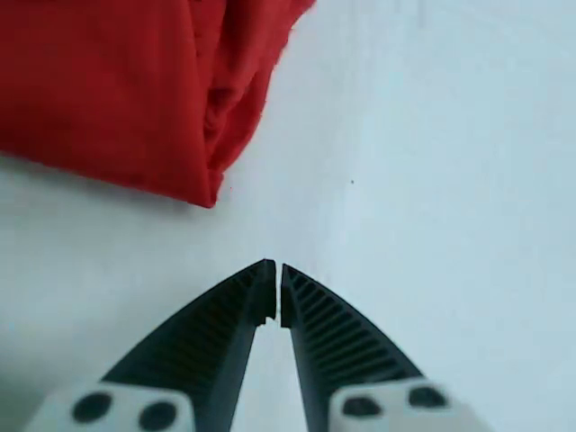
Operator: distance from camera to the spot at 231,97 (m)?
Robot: 0.144 m
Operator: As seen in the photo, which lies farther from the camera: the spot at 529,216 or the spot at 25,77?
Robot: the spot at 529,216
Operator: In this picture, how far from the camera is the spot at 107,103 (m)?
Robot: 0.138 m
